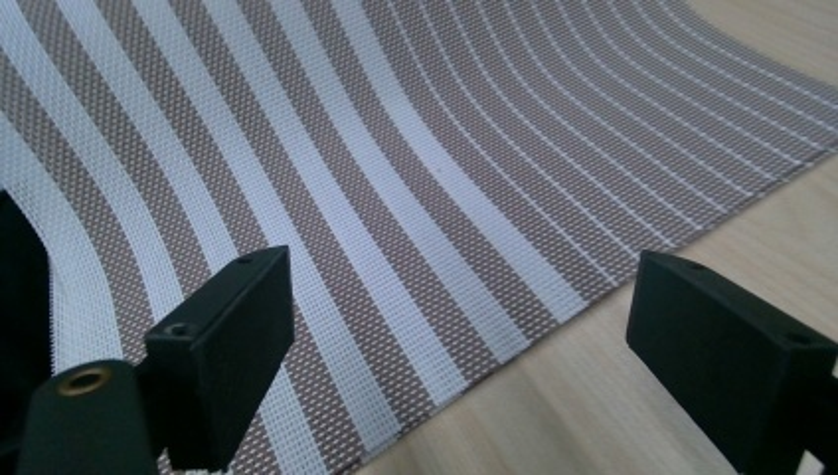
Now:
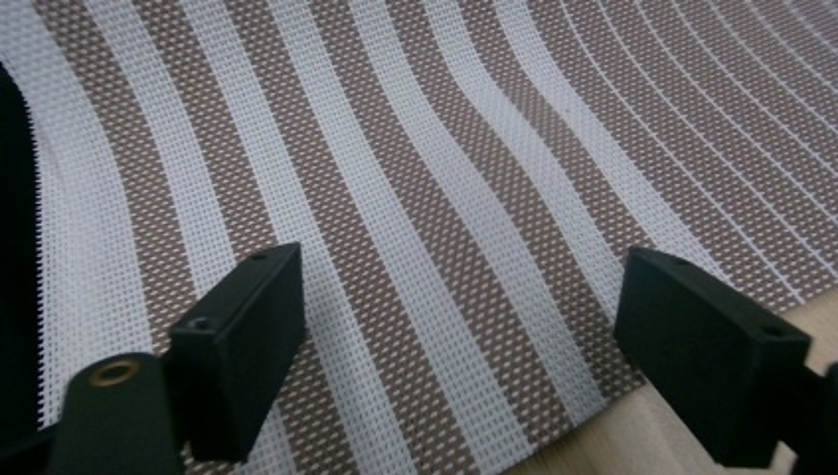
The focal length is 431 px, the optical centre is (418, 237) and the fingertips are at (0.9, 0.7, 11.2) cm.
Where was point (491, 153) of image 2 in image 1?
[374, 211]
